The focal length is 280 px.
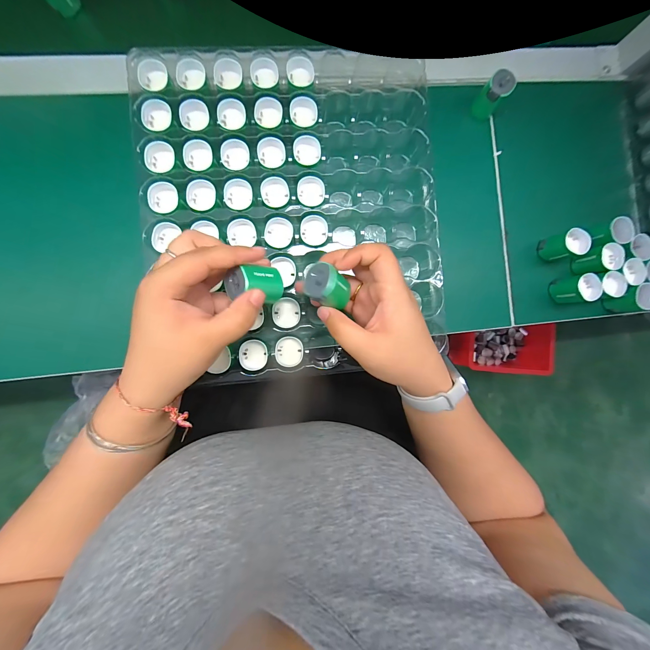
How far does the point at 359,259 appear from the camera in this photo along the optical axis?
0.214 meters

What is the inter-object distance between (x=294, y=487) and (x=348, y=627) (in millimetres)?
69

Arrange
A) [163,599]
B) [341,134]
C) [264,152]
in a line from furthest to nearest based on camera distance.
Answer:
[341,134] → [264,152] → [163,599]

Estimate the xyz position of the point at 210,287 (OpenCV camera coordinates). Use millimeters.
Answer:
(-98, -32, 235)

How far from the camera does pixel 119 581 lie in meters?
0.143

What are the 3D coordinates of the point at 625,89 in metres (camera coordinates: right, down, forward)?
(0.382, -0.300, 0.351)

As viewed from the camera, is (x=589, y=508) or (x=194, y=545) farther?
(x=589, y=508)

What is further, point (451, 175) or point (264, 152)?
point (451, 175)

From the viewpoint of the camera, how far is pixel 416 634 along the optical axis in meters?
0.131

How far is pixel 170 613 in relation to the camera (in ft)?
0.434

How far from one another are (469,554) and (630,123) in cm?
53.4

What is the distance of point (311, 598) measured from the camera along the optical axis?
137 millimetres

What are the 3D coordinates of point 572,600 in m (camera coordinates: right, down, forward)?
(0.157, 0.175, 0.175)

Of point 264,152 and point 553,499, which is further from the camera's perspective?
point 553,499

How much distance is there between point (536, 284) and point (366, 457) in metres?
0.324

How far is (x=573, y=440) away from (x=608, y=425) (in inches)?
5.80

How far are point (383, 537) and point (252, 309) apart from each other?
0.163 meters

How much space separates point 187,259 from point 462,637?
253 millimetres

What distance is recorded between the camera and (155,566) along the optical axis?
0.146 meters

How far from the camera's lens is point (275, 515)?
16.6 cm

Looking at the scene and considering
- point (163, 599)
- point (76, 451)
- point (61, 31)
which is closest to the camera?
point (163, 599)

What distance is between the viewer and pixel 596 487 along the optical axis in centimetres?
113.0

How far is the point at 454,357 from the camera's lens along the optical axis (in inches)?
38.61
